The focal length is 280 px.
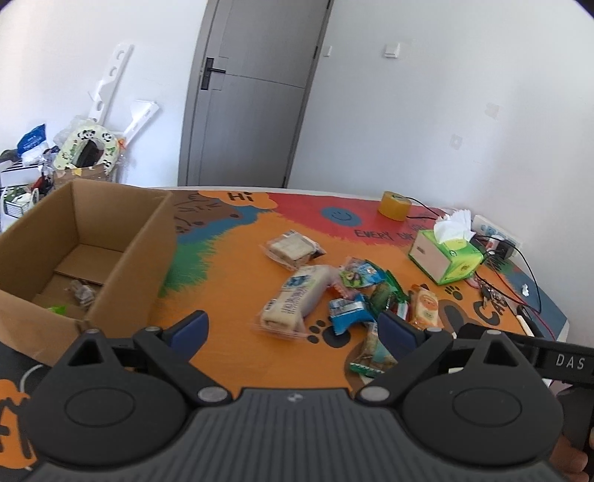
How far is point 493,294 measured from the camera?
18.10 inches

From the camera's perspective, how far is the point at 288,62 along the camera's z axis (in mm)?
1668

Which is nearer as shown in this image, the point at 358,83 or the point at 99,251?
the point at 99,251

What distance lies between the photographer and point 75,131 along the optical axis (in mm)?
1073

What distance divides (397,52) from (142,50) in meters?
1.52

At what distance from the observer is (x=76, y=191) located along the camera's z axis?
10.73 inches

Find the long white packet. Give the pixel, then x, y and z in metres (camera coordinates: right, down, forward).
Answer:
[293, 297], at (-0.001, 0.052, 0.294)

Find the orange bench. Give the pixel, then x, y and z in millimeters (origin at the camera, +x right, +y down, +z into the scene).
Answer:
[230,260], at (-89, 17, 383)

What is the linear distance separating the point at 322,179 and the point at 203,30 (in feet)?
4.32

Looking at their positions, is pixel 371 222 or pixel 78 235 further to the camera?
pixel 371 222

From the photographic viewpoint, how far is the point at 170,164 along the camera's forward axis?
5.786ft

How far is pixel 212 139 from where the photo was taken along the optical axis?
180.1 cm

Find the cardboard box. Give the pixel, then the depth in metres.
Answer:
(111, 237), 0.309 metres

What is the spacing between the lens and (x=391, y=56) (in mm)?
1071

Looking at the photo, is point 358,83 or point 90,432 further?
point 358,83

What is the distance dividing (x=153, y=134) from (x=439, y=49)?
175.1cm

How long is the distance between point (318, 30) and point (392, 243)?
190.0cm

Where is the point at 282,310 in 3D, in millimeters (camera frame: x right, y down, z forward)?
(-12, 63, 278)

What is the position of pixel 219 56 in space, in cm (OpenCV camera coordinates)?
(-49.7, -127.4, 147.4)

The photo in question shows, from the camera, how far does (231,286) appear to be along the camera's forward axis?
34.0cm
